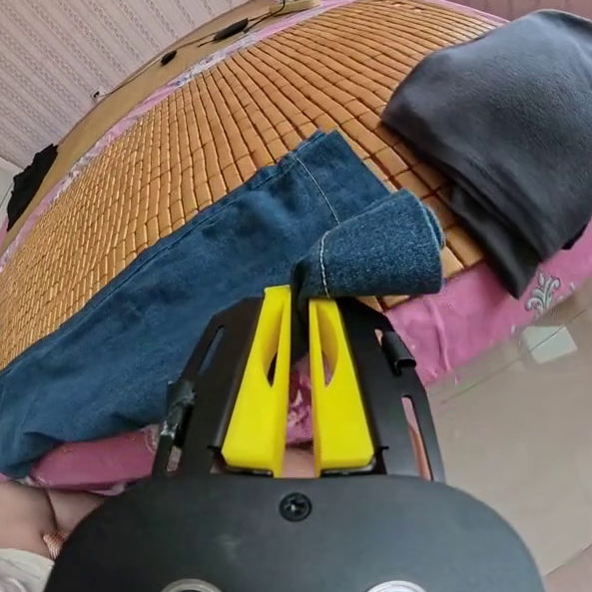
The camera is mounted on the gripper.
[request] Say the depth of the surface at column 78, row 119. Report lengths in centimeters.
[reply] Somewhere near 137.2cm.
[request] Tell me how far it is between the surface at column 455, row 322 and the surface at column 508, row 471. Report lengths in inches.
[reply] 25.9in or so.
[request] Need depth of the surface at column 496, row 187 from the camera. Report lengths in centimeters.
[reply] 18.7cm, roughly.
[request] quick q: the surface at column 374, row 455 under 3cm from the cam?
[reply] No.
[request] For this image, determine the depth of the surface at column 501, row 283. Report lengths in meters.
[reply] 0.204m or so.
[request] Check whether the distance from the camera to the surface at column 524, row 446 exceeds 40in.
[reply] No.
